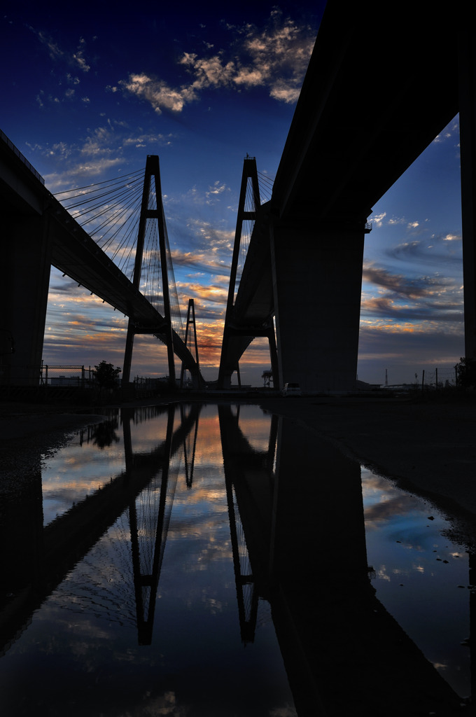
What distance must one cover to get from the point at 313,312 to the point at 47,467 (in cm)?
3631

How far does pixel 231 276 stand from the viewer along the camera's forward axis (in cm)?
6625

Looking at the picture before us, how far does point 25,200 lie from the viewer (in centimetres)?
3219

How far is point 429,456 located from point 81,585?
21.6 feet

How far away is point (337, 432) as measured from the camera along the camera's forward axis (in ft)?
42.2

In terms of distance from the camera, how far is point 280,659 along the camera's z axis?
231 cm

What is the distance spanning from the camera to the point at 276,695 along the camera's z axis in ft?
6.66

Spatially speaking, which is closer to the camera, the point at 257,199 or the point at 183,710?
the point at 183,710

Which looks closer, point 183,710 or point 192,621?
point 183,710

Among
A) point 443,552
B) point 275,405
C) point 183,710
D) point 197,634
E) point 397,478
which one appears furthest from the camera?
point 275,405

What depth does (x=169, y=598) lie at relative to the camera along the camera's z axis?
9.75ft

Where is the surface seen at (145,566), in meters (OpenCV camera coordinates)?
(-0.64, 1.44, 3.53)

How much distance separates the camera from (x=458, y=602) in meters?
2.91

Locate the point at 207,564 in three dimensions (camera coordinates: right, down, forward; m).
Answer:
(-0.21, 1.45, 3.59)

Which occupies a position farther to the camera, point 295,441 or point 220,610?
point 295,441

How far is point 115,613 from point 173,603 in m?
0.33

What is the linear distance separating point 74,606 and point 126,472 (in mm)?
4690

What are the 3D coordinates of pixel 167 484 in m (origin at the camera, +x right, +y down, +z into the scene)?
(-0.91, 1.63, 6.56)

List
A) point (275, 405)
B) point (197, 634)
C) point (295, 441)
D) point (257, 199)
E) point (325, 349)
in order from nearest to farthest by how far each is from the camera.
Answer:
1. point (197, 634)
2. point (295, 441)
3. point (275, 405)
4. point (325, 349)
5. point (257, 199)

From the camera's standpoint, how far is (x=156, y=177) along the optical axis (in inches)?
2279

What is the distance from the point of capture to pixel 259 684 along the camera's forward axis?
2.12 meters

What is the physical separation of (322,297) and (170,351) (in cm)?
2748

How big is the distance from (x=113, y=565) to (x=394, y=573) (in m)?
1.92
